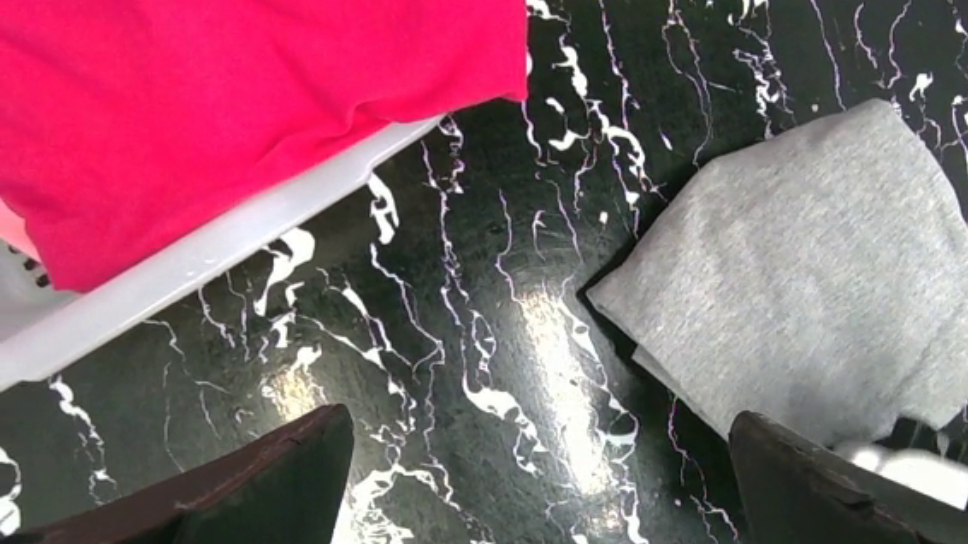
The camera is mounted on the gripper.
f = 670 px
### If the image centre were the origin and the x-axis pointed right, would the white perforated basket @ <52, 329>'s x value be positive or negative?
Negative

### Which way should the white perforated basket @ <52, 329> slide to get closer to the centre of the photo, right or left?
Right

